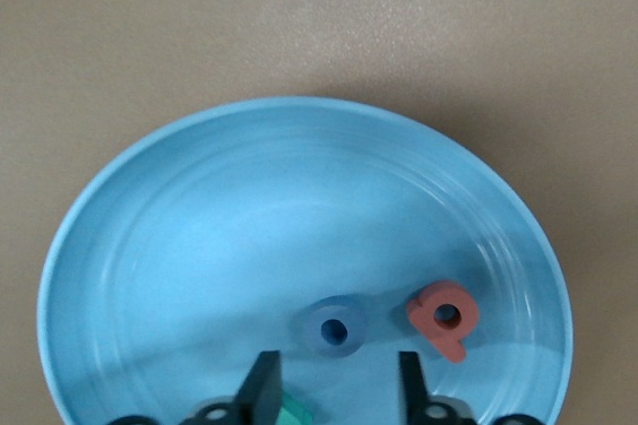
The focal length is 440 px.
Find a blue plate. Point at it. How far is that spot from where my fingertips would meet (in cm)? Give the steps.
Where the fingertips would meet: pixel (338, 375), depth ≈ 16.4 cm
Blue plate: pixel (227, 217), depth ≈ 16.8 cm
Forward = object depth - fingertip depth = 16.8 - 16.4 = 0.4 cm
Right of the fingertips ≈ -4.2 cm
Down from the fingertips ≈ -5.9 cm
Straight-line distance = √(forward² + right² + down²) = √(0.4² + (-4.2)² + (-5.9)²) = 7.3 cm
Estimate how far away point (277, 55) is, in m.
0.155
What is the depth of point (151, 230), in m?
0.165
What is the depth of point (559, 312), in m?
0.158
